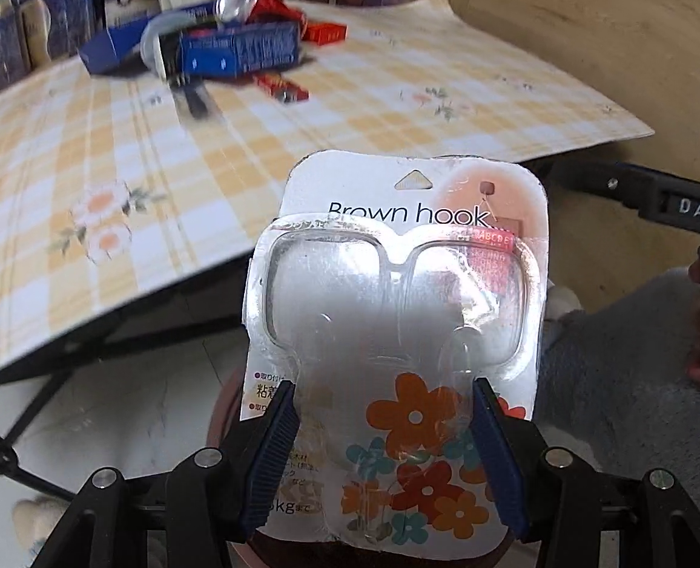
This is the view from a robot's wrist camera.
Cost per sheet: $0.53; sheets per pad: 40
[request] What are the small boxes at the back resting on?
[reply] A table with a checked cloth
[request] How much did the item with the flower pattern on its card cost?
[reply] Can't tell from the photo
[request] Find the distance between the hook package located at x=402, y=336 and the camera. No need to be exact.
[reply] Maybe 120 millimeters.
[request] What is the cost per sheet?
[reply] $0.53
[request] how far between the hook package located at x=402, y=336 and point x=477, y=260
No need to be exact.
[reply] The distance is about 36 millimeters.
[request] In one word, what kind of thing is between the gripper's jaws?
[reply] Package
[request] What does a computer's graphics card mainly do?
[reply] Renders images for display
